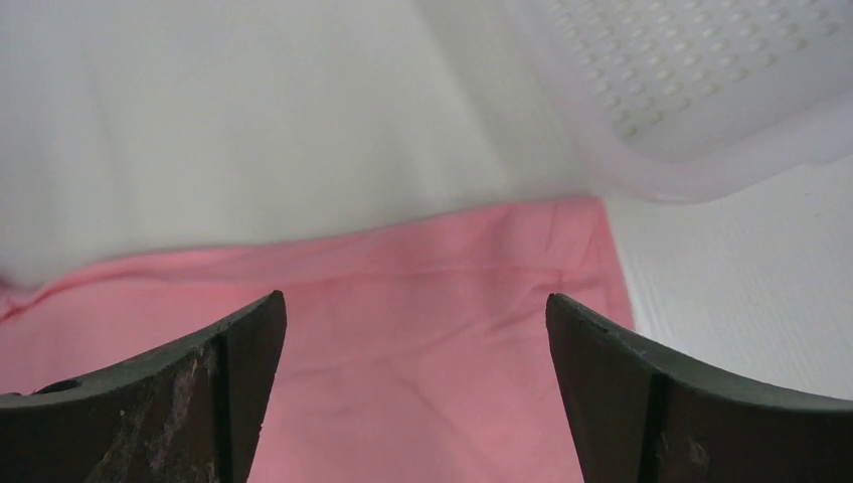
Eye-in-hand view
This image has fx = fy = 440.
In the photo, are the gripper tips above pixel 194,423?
yes

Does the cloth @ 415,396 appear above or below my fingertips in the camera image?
below

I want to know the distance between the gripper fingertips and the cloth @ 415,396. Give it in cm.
13.3

